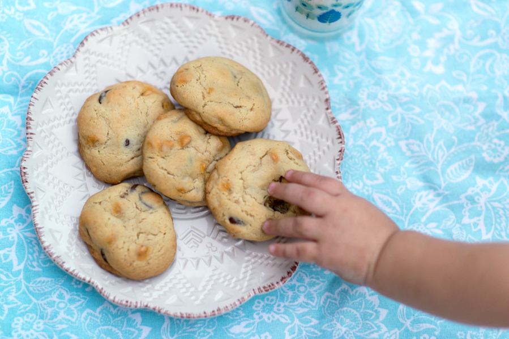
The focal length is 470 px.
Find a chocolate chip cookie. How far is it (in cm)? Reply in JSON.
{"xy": [118, 128], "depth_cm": 32.1}
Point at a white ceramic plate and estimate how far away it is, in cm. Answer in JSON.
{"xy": [197, 231], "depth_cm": 33.2}
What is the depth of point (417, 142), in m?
0.381
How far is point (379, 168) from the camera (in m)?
0.374
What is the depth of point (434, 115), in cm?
38.8
